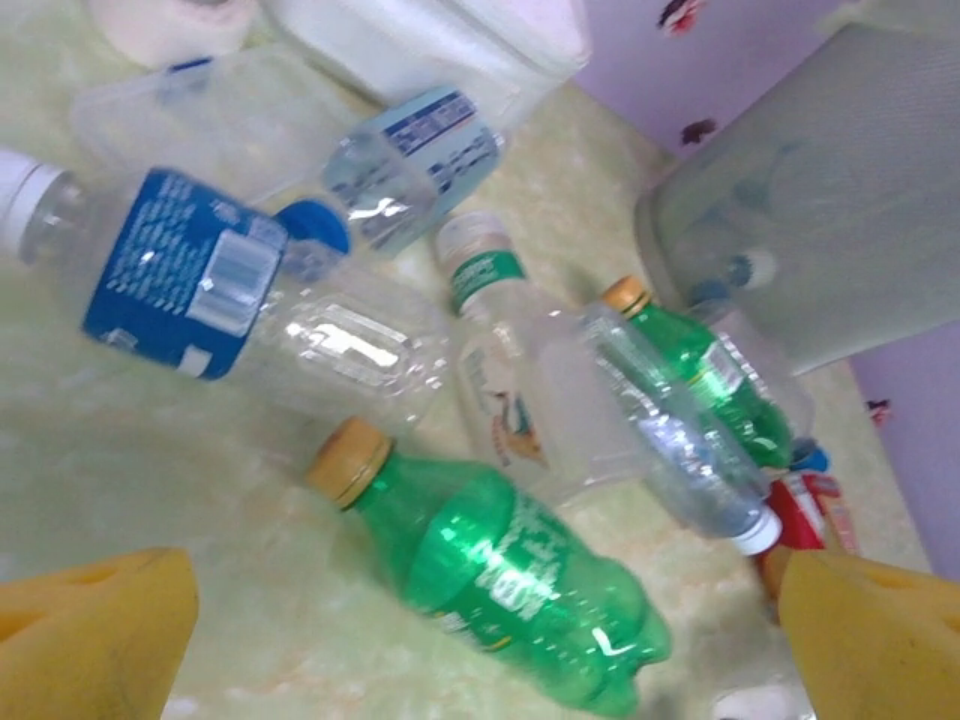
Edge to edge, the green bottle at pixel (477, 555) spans 5.5 cm.
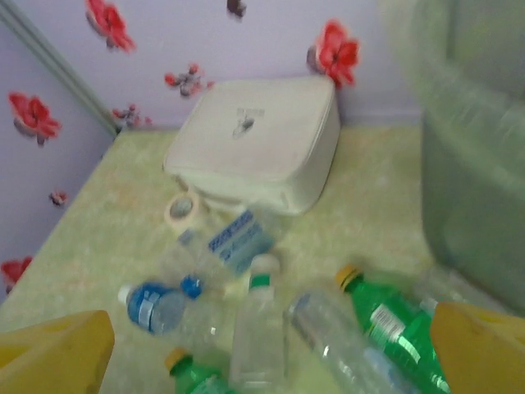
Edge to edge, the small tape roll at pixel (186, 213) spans 7.1 cm.
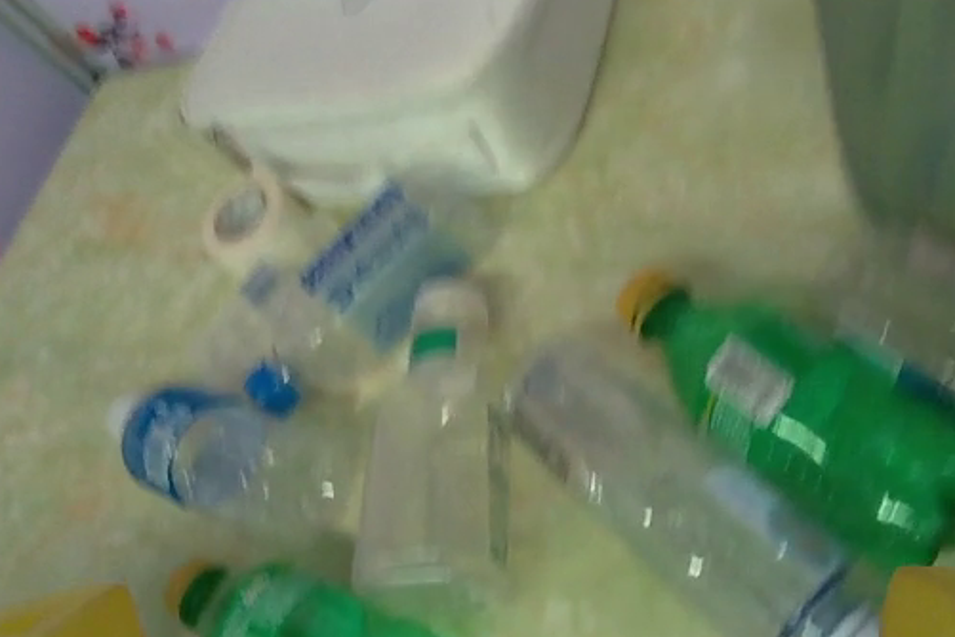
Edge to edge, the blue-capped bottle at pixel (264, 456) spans 8.2 cm.
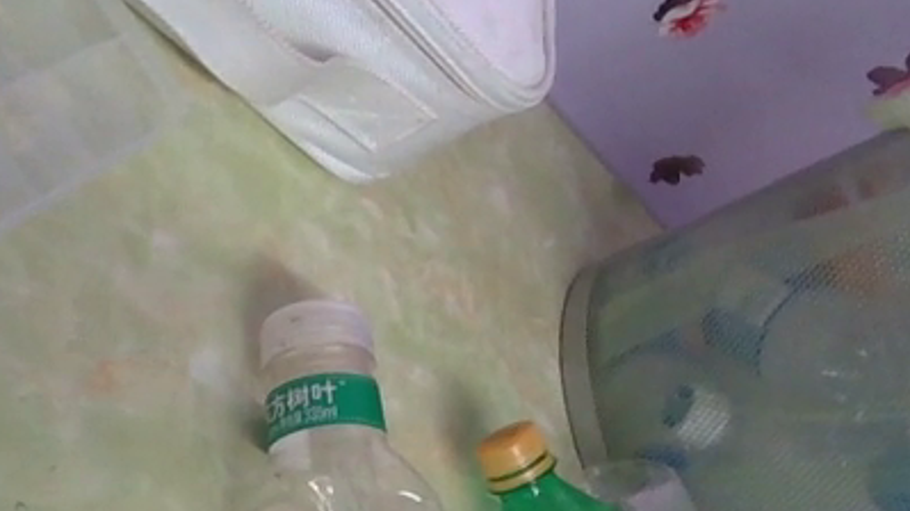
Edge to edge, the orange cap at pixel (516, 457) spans 2.8 cm.
